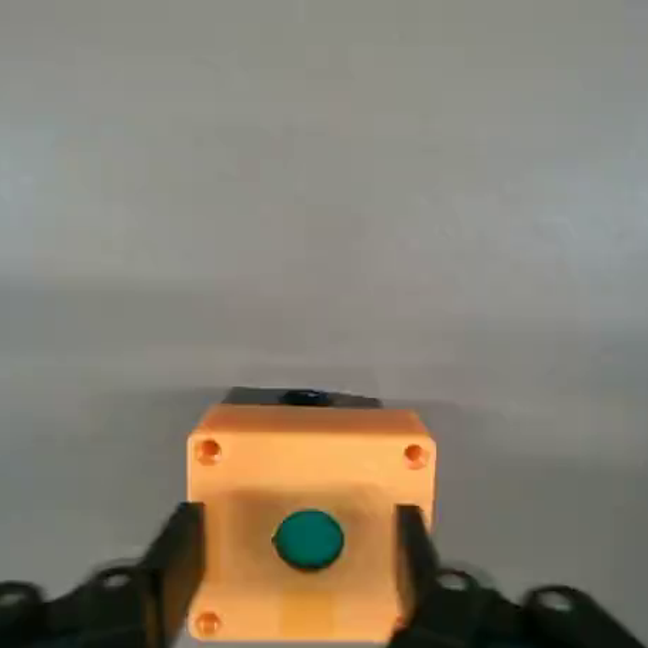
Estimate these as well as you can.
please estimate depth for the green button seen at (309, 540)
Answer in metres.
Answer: 0.172 m
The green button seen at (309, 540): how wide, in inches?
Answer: 0.8 in
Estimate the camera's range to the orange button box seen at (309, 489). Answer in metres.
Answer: 0.170 m
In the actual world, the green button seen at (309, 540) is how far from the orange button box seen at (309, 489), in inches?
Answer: 0.7 in
